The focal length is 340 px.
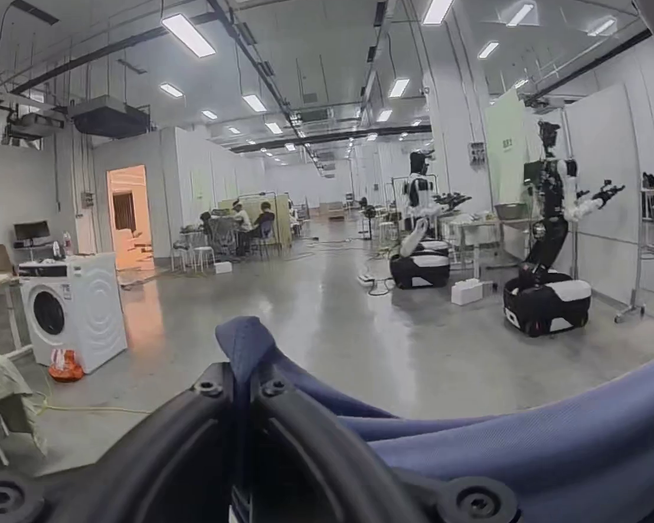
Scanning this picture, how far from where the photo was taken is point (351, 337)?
2.79m

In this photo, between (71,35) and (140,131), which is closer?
(71,35)

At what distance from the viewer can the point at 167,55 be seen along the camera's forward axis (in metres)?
6.36

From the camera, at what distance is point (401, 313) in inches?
128.17

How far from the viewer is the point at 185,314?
3.51m

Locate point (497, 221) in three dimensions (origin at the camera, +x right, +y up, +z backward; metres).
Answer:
(1.938, 0.387, -3.531)

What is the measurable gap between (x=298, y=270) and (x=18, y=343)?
4.42m

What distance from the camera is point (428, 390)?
1.87 m

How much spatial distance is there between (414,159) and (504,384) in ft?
9.58

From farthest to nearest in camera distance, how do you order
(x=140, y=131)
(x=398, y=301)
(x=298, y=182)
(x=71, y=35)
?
1. (x=298, y=182)
2. (x=140, y=131)
3. (x=71, y=35)
4. (x=398, y=301)

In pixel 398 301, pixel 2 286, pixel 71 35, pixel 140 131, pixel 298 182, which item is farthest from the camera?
pixel 298 182

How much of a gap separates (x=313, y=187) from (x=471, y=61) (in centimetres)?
475.8

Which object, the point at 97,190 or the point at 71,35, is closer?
the point at 71,35

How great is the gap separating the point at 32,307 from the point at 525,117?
15.924 feet

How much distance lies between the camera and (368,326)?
9.884ft

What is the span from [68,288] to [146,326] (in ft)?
4.67

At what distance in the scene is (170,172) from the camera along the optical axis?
659.5 cm

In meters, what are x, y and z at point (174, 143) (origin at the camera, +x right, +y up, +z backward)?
(-3.280, 2.586, -6.479)

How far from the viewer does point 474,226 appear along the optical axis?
3889mm

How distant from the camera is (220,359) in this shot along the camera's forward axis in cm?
241.0

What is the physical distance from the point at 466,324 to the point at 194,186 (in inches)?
258.54

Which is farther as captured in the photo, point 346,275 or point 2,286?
point 346,275

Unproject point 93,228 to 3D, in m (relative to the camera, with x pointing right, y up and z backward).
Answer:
(-5.525, 0.703, -6.625)
